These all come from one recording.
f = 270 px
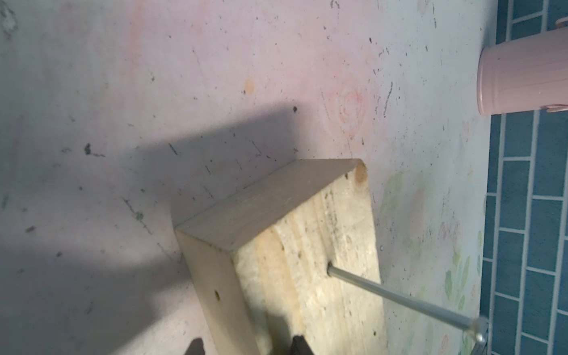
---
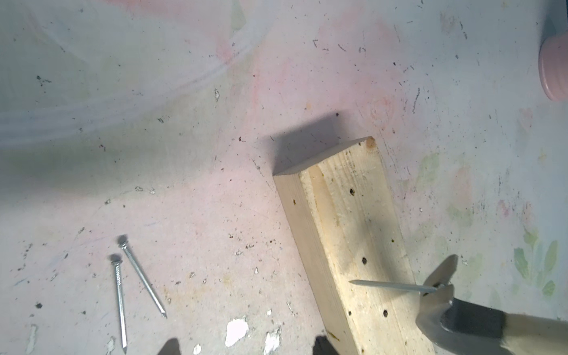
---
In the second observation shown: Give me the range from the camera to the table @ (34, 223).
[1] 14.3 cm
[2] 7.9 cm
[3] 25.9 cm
[1]
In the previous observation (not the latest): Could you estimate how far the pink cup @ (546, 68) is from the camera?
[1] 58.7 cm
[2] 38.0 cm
[2]
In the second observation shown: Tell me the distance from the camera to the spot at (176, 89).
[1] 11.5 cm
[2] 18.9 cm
[2]
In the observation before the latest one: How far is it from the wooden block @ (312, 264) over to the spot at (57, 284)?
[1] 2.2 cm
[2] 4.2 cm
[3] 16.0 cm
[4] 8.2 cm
[4]
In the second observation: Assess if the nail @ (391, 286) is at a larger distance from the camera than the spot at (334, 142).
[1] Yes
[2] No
[2]
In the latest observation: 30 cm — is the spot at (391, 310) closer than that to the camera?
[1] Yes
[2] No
[1]
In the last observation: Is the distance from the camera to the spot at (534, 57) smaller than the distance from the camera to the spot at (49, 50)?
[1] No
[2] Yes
[1]
